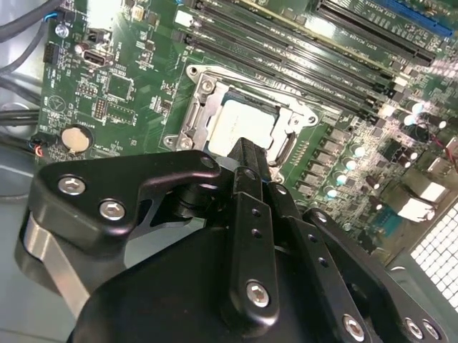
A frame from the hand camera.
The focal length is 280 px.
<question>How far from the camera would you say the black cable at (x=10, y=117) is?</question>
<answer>approx. 220 millimetres</answer>
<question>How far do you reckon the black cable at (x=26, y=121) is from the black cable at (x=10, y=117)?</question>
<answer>approx. 11 millimetres</answer>
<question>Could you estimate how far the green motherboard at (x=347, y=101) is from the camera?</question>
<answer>approx. 210 millimetres</answer>
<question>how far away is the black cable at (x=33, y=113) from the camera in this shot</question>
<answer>approx. 221 millimetres</answer>
